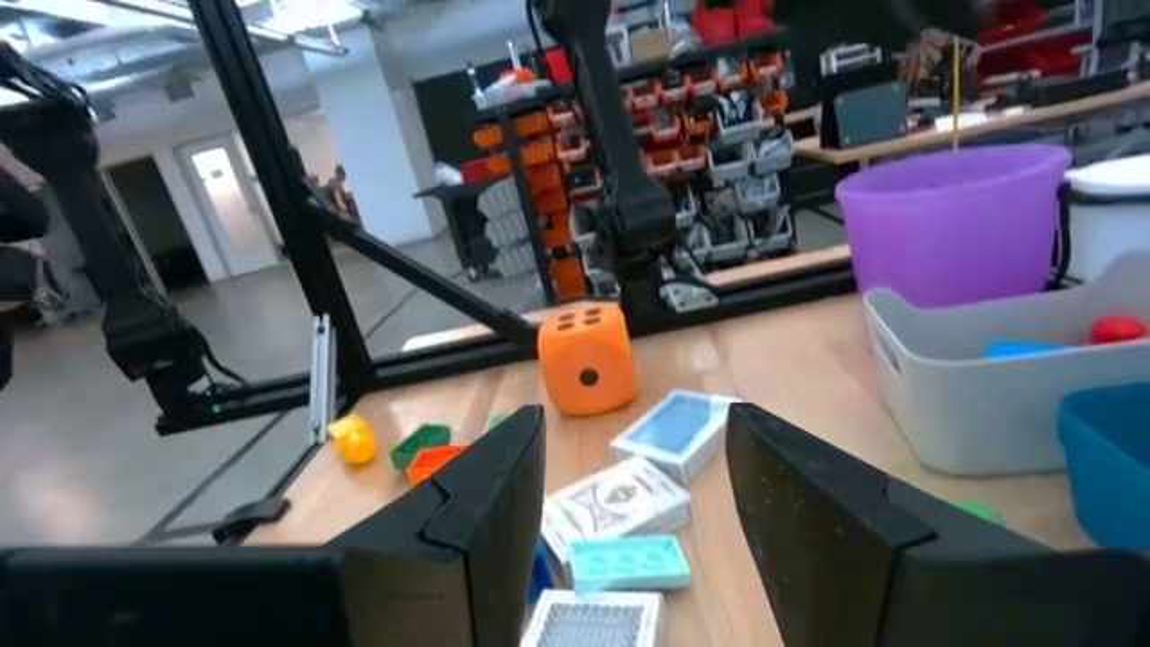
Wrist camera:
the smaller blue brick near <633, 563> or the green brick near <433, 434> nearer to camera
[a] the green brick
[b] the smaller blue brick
[b] the smaller blue brick
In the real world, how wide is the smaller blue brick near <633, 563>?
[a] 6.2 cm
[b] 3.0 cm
[b] 3.0 cm
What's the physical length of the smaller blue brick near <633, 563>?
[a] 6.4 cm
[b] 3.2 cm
[a] 6.4 cm
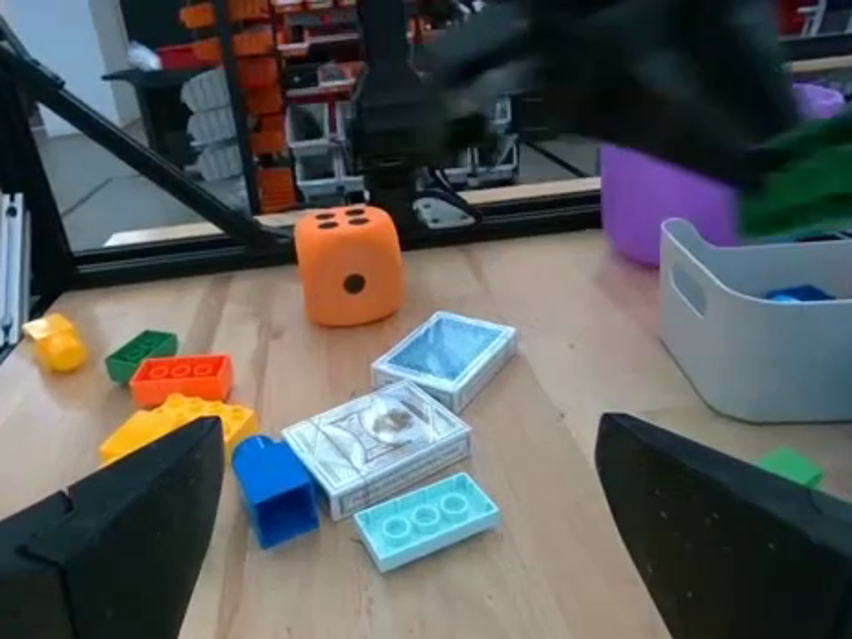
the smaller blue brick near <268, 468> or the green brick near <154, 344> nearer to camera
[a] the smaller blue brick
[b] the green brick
[a] the smaller blue brick
